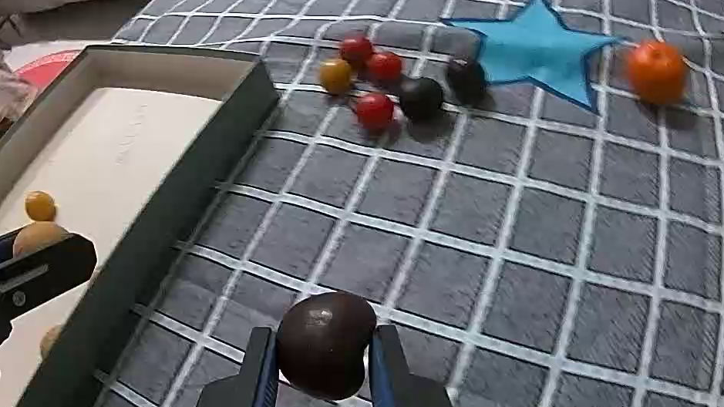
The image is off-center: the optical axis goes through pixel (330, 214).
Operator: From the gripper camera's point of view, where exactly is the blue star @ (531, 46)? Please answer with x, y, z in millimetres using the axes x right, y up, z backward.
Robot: (132, 111, -262)
